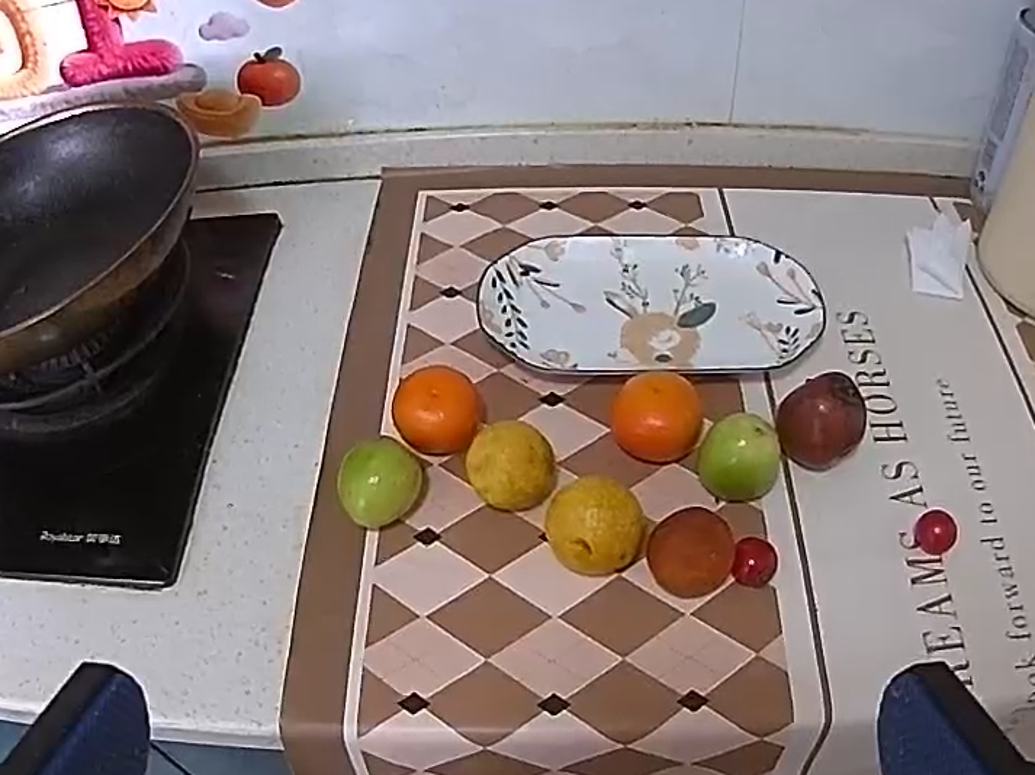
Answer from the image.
Query: To slide the green apple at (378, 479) until it touches the large orange at (652, 414), which way, left or right, must the green apple be pushed as seen in the image?
A: left
B: right
Result: B
Query: Which side of the green apple, right or left, should a spoon go if it must sit between the green apple and the large orange at (652, 414) in the picture?
A: right
B: left
Result: A
